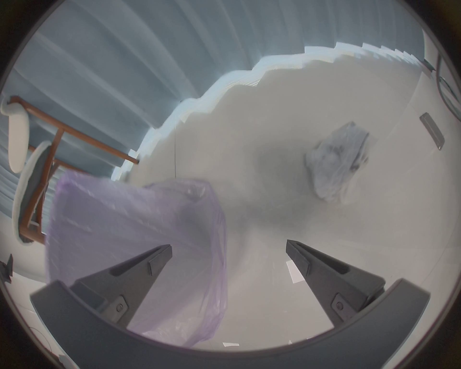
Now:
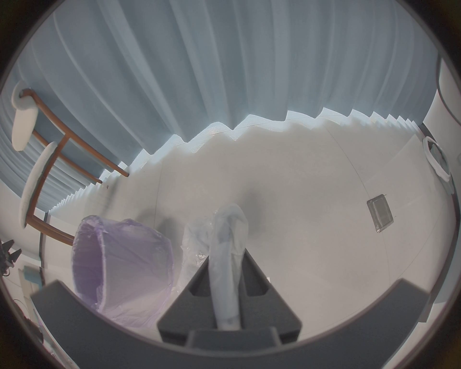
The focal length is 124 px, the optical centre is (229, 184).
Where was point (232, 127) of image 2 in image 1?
[249, 68]
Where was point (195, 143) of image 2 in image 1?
[208, 100]
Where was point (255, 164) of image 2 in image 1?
[294, 93]
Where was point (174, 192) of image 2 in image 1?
[197, 153]
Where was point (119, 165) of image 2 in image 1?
[127, 153]
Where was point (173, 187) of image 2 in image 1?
[194, 148]
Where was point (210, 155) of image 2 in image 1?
[232, 101]
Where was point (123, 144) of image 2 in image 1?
[125, 127]
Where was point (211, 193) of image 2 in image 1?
[249, 135]
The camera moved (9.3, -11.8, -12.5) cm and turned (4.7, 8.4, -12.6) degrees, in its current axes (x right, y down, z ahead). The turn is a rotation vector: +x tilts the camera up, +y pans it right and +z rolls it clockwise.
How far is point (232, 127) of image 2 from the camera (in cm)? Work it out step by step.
In image 1: (249, 68)
Lens distortion: too large to triangulate
Depth ≈ 52.1 cm
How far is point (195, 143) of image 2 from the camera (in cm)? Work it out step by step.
In image 1: (208, 100)
Lens distortion: too large to triangulate
Depth ≈ 58.0 cm
